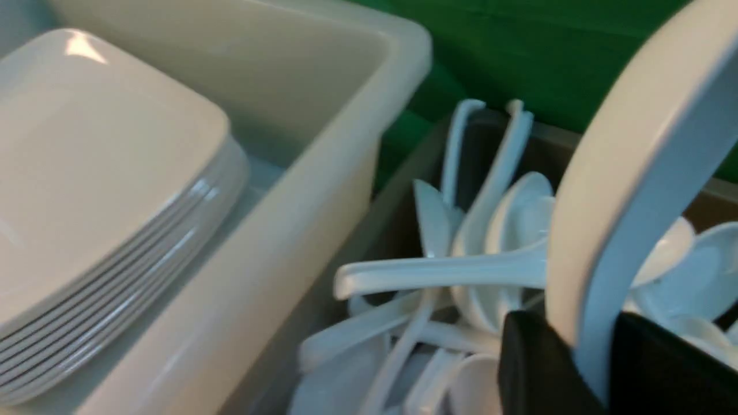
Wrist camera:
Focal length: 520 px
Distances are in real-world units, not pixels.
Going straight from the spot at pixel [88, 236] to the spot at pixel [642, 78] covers 0.300m.
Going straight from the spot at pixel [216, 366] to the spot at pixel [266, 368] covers 0.031m.
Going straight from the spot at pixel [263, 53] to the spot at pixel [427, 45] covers 0.139m.
